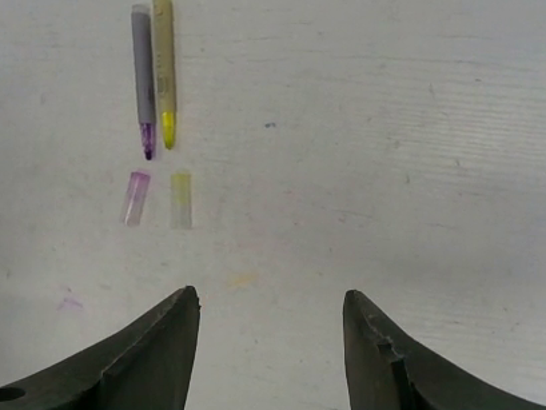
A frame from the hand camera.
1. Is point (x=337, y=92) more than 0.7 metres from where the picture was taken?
no
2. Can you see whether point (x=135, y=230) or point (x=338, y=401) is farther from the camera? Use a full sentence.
Between point (x=135, y=230) and point (x=338, y=401), the object deeper in the scene is point (x=135, y=230).
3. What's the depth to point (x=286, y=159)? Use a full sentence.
The camera depth at point (x=286, y=159) is 0.345 metres.
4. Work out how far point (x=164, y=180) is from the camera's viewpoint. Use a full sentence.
Point (x=164, y=180) lies at roughly 0.382 metres from the camera.
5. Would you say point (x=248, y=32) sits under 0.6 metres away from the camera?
yes
